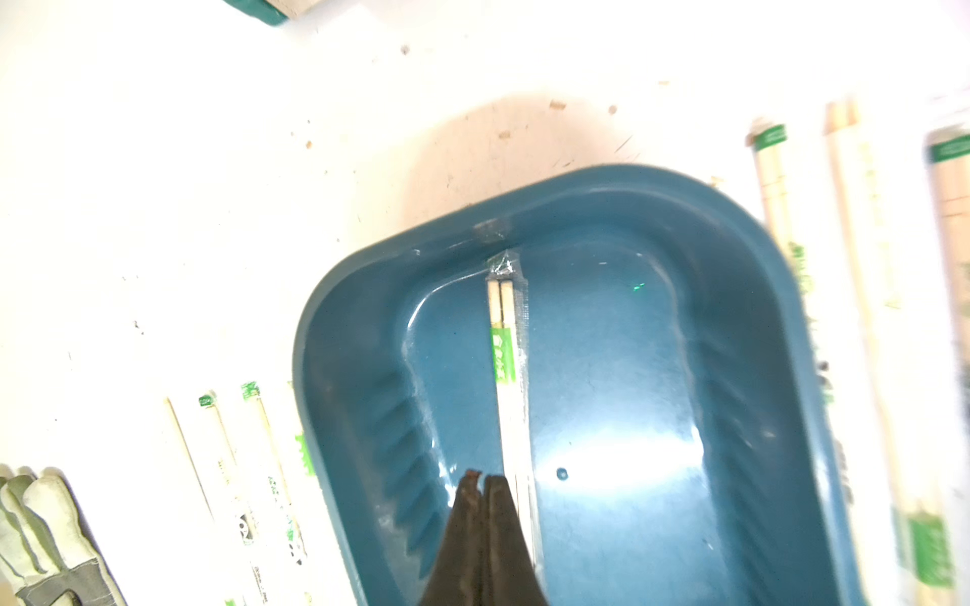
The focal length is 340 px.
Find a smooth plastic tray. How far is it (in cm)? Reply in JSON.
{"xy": [695, 510], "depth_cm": 15.7}
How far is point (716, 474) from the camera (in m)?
0.15
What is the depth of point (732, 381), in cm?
12.8
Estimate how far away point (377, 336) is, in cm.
16.0
